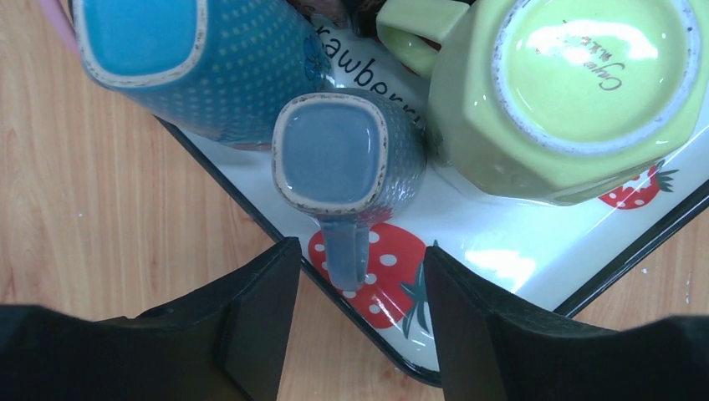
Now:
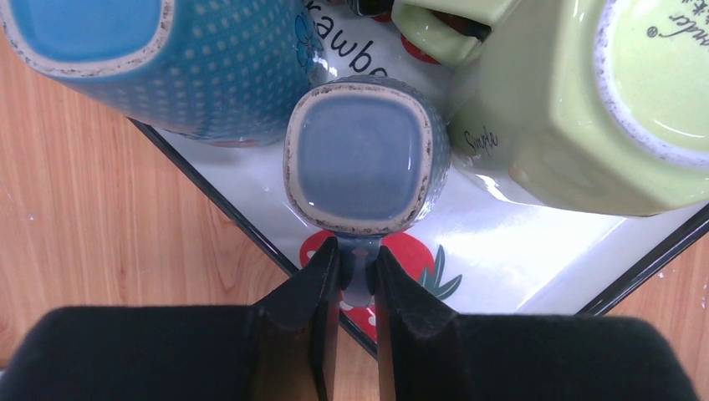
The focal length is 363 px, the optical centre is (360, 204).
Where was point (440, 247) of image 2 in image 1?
[435, 242]
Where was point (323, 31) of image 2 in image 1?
[331, 51]
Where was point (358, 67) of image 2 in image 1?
[361, 81]
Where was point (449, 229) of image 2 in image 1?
[444, 226]
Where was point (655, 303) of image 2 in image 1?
[640, 298]
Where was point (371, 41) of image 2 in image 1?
[373, 59]
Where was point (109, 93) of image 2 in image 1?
[154, 100]
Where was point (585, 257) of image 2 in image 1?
[570, 252]
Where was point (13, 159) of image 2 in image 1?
[69, 164]
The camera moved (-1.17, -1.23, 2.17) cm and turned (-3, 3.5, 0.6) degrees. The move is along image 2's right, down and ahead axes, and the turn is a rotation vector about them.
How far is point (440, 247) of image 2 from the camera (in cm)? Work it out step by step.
Match in image 1: (435, 242)
Lens distortion: small
Without the rotation = (435, 242) rotated by (3, -3.5, -0.6) degrees = (412, 222)
Parallax in x = 412 - 440 = -28 px
Pixels from centre = 412 - 360 = 52 px
Depth = (focal length × move right - pixels from centre × move ahead) / parallax = (363 × (-1.17) - 52 × 2.17) / (-28) = (-424.71 - 112.84) / (-28) = -537.55 / (-28) = 19.2 cm
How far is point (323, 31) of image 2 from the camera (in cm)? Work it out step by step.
Match in image 1: (331, 51)
Lens distortion: small
Without the rotation = (331, 51) rotated by (3, -3.5, -0.6) degrees = (306, 27)
Parallax in x = 306 - 323 = -17 px
Pixels from centre = 306 - 360 = -54 px
Depth = (focal length × move right - pixels from centre × move ahead) / parallax = (363 × (-1.17) - (-54) × 2.17) / (-17) = (-424.71 - (-117.18)) / (-17) = -307.53 / (-17) = 18.1 cm
